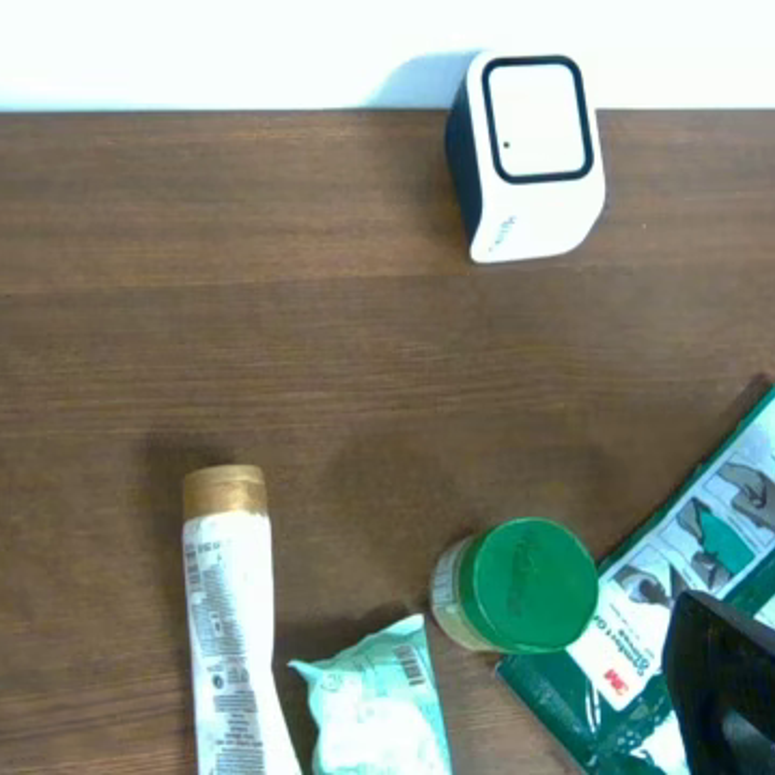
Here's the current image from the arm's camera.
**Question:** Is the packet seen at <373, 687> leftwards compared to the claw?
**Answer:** no

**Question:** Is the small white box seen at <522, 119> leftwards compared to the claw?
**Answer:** no

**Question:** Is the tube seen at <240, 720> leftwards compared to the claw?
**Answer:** yes

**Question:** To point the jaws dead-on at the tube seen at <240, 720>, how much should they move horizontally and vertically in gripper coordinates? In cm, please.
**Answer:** left: 4.3 centimeters, then down: 23.3 centimeters

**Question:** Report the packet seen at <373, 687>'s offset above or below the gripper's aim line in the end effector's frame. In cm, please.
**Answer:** down: 23.0 centimeters

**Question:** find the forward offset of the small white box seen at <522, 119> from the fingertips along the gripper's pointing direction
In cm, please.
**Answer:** 42.3 centimeters

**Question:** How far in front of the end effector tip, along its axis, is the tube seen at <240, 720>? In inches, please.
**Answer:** 6.8 inches

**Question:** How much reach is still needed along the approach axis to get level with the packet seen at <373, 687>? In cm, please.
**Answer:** 18.9 centimeters

